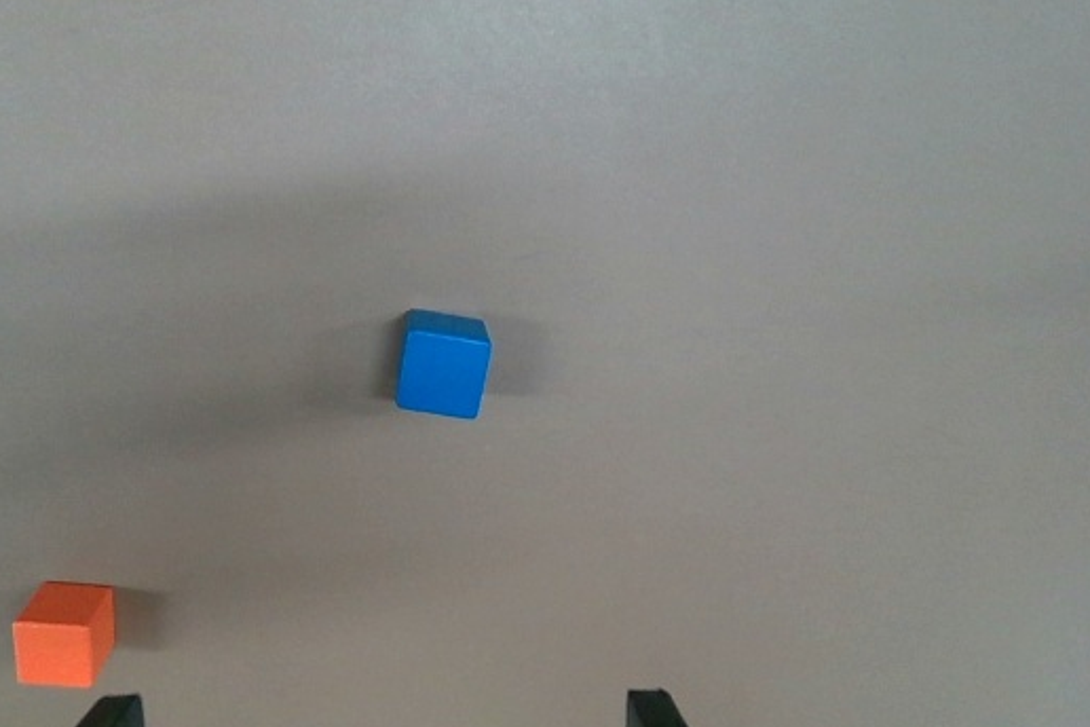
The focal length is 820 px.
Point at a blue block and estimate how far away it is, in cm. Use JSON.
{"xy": [446, 349], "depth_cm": 47.5}
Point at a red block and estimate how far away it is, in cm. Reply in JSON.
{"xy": [66, 624], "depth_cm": 53.2}
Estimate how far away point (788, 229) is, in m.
0.505
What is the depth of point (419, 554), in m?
0.577
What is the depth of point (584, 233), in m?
0.502
